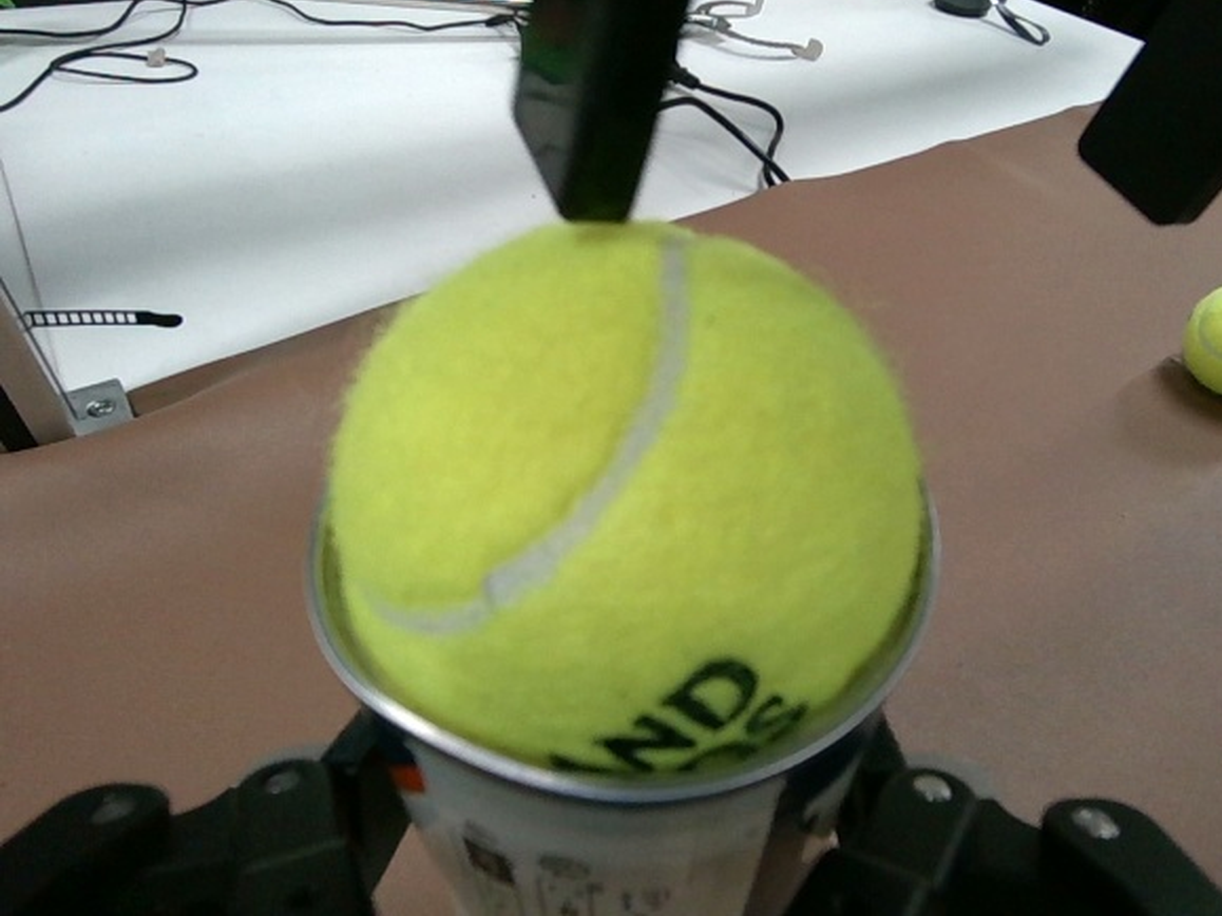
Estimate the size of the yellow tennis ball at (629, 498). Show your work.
Physical size ~ 7.0 cm
Opposite edges: (330, 498), (923, 498)
Size in the image = 923 - 330 = 593 px
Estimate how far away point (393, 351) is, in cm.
9.7
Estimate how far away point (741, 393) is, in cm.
8.7
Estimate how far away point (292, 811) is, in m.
0.104
